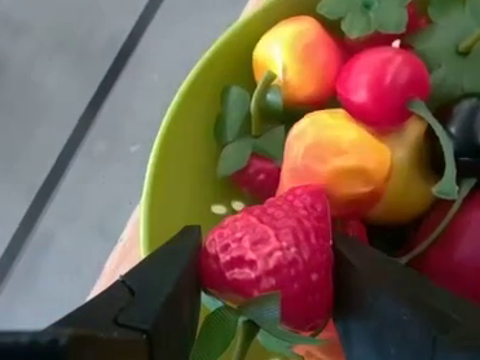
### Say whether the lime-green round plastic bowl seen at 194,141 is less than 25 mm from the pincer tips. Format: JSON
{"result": false}

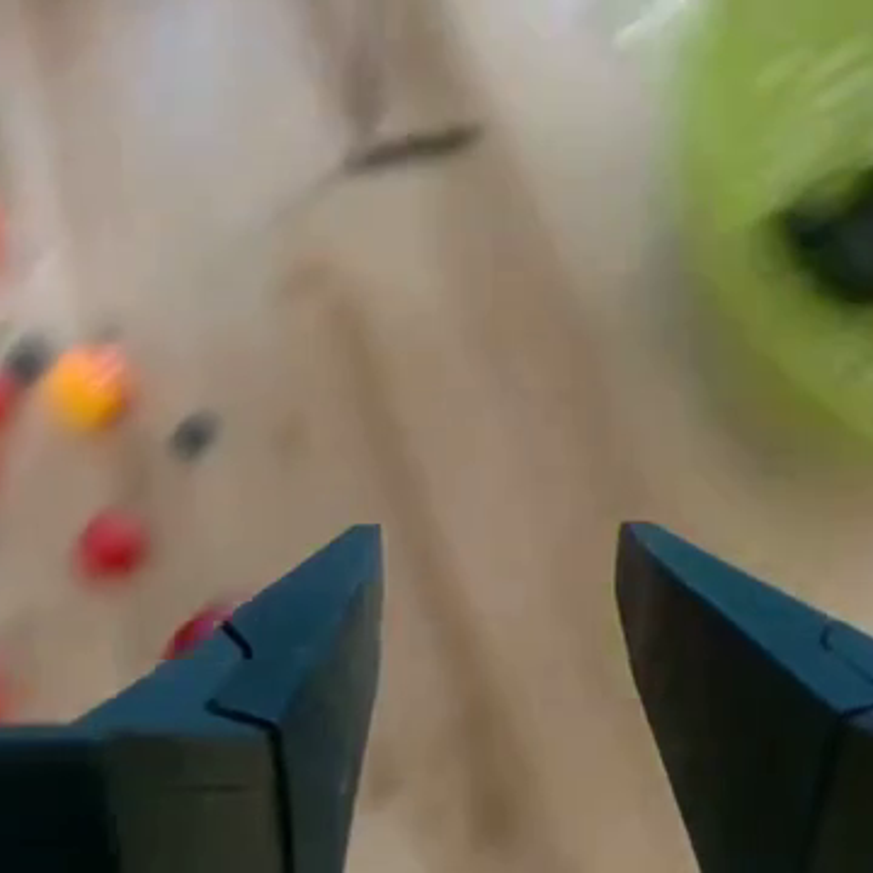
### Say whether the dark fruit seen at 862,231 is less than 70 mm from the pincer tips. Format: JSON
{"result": false}

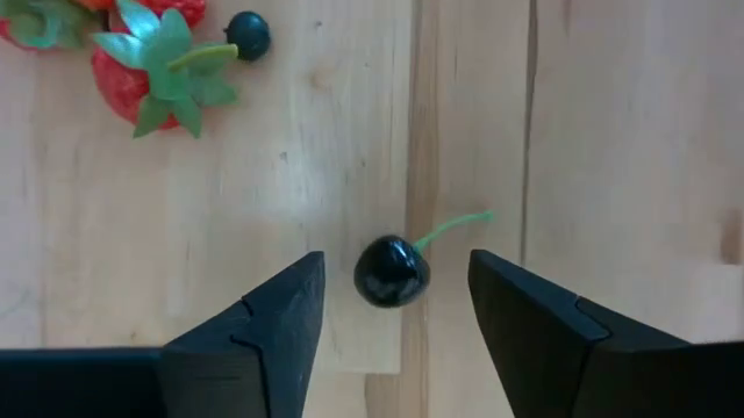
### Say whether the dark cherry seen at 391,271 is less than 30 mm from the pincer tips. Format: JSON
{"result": true}

